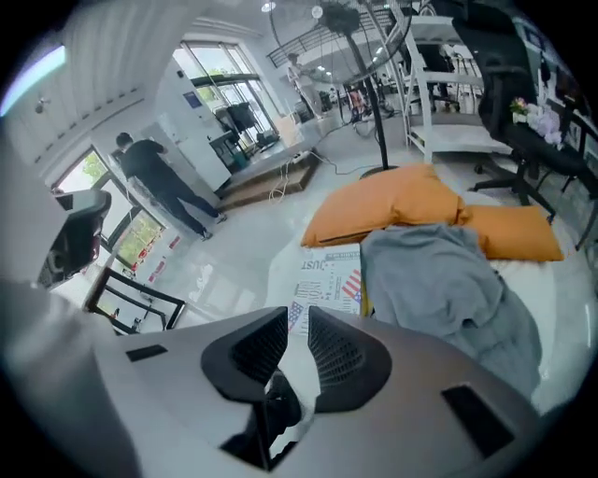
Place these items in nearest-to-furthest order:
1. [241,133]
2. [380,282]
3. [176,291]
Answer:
[380,282], [176,291], [241,133]

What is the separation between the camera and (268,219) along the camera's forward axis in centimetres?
126.7

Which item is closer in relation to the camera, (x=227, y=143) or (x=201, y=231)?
(x=201, y=231)

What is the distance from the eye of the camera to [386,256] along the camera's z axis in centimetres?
31.1

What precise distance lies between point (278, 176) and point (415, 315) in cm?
172.8

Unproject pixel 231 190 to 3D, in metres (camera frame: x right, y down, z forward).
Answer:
(-1.133, -0.794, 2.186)

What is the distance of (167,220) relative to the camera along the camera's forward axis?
65.96 inches

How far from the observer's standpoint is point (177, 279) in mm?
1411

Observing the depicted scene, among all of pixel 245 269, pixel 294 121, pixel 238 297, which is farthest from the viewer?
pixel 294 121

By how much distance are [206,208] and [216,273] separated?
1.160m

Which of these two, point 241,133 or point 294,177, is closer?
point 294,177

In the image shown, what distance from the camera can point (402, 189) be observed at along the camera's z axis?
352 mm

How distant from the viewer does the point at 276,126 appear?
445.7 cm

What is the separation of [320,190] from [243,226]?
33.70 inches

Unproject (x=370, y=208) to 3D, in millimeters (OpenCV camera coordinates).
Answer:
(211, -86, 384)

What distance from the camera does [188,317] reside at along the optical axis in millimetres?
895

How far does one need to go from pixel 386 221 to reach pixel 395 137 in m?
1.478

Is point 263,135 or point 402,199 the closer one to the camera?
point 402,199

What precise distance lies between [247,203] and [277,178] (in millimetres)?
511

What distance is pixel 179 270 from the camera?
1538 millimetres

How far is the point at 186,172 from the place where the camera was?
5.921ft

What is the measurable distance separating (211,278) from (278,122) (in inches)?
220.86

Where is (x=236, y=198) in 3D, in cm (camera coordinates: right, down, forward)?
(-88.0, -56.6, 188.5)
